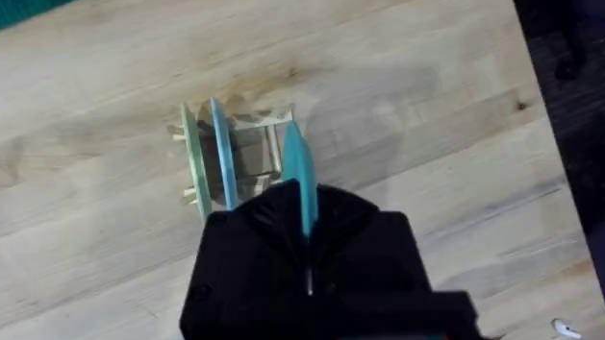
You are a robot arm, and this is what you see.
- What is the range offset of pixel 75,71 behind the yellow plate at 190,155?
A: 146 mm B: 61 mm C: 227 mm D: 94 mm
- D
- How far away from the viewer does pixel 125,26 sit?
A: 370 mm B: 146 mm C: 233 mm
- A
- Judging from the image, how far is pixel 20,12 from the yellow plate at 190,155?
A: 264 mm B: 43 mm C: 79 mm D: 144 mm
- A
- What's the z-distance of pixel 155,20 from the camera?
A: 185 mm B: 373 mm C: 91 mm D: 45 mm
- B
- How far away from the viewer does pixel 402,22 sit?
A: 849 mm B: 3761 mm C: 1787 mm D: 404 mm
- D
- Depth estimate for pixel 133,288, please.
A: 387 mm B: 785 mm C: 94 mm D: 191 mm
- A
